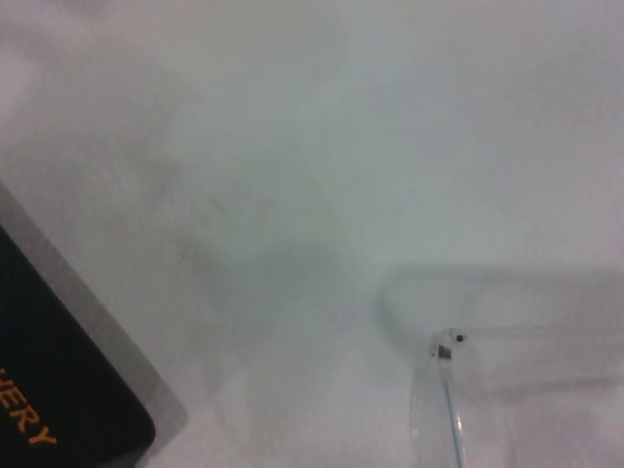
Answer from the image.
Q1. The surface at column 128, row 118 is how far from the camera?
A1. 266 millimetres

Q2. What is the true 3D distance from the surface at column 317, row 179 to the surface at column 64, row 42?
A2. 140 millimetres

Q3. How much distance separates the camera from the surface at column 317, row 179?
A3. 258 millimetres

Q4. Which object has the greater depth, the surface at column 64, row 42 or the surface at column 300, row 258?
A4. the surface at column 64, row 42

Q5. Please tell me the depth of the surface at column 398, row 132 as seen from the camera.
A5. 276 millimetres

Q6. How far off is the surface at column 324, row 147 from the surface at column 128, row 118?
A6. 89 millimetres

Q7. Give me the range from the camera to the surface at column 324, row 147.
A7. 267 millimetres

